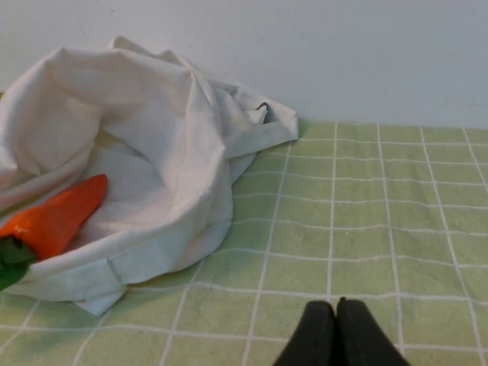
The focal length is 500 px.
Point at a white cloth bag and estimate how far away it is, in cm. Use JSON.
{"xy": [137, 166], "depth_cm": 45.5}
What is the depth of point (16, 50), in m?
0.542
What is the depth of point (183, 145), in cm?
42.7
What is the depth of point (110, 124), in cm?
44.4
